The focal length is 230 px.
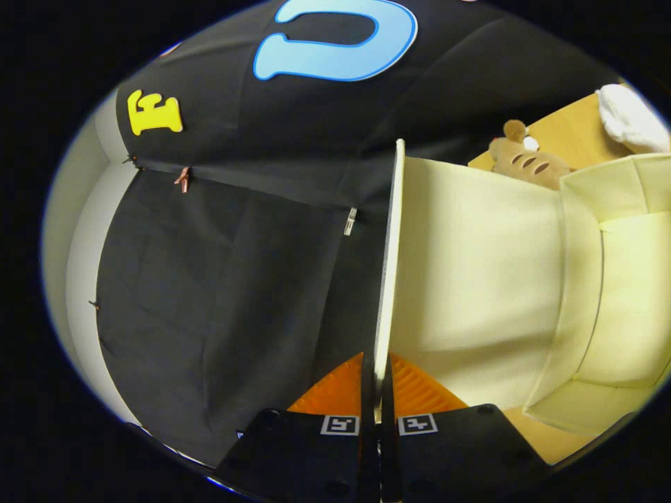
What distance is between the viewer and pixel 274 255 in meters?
0.776

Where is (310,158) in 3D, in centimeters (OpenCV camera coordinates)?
(-9.2, -34.5, 68.7)

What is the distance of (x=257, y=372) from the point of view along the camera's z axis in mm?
662

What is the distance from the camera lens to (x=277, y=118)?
520mm

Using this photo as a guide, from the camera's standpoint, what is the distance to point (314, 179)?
31.06 inches

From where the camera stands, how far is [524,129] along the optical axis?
0.273 m

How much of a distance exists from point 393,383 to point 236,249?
0.769 meters

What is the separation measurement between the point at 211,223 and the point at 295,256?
356 millimetres

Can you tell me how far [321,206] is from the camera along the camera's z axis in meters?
0.836

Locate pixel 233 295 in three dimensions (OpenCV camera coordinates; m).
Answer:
(-0.356, 0.166, 0.717)

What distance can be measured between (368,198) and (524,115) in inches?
23.25

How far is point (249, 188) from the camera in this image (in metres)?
0.815

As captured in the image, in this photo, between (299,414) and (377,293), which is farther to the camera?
(377,293)

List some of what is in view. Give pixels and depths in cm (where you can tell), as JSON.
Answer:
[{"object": "open box", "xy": [637, 294]}, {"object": "brown plush toy", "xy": [527, 162], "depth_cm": 27.0}, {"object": "pale wall strip", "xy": [83, 251]}]

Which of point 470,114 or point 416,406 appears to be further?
point 470,114

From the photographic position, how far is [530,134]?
307 millimetres

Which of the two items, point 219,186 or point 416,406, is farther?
point 219,186

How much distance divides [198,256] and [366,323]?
0.666 metres
